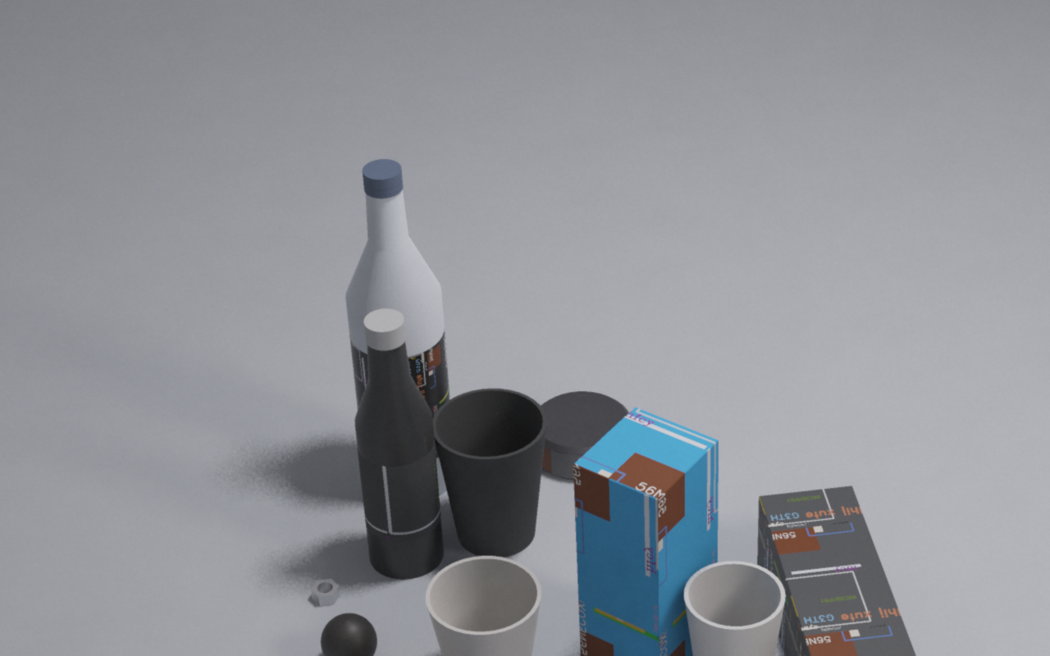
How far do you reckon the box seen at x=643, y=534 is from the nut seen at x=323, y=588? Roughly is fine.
approx. 0.3 m
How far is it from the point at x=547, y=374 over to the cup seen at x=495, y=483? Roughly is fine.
approx. 0.3 m
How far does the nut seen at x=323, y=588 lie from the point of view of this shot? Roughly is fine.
approx. 1.8 m
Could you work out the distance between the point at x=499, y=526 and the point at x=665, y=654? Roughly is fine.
approx. 0.2 m
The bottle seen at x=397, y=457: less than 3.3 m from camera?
yes
